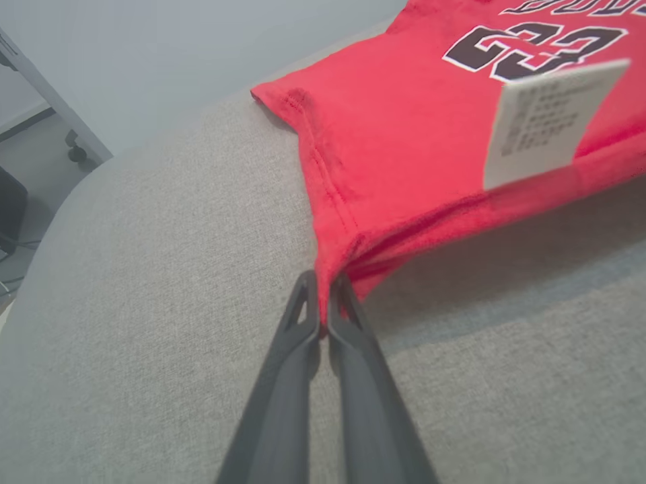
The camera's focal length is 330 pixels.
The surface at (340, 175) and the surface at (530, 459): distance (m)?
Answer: Around 0.143 metres, point to point.
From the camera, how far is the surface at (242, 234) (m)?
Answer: Around 0.207 metres.
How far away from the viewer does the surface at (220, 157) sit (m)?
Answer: Somewhere near 0.279 metres.
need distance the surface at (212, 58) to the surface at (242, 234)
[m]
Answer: I'd say 0.561 metres.
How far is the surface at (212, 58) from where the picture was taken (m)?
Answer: About 0.627 metres from the camera.
